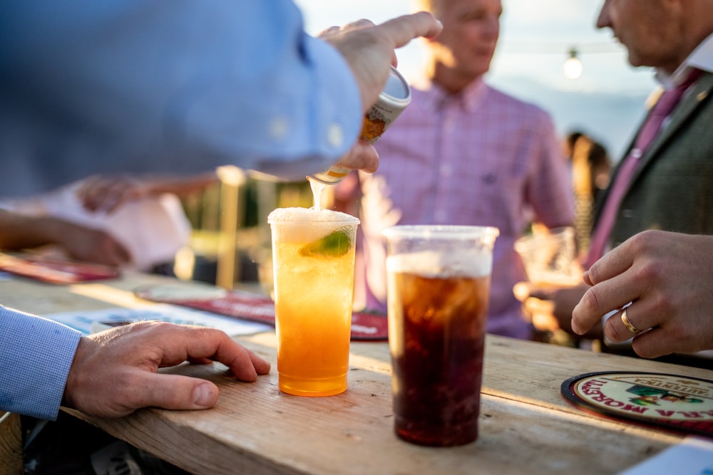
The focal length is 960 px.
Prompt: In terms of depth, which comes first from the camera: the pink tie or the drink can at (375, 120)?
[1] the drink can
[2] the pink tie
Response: 1

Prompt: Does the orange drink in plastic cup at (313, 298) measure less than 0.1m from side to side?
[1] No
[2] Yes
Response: 2

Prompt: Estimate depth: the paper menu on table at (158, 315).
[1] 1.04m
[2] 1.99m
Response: 1

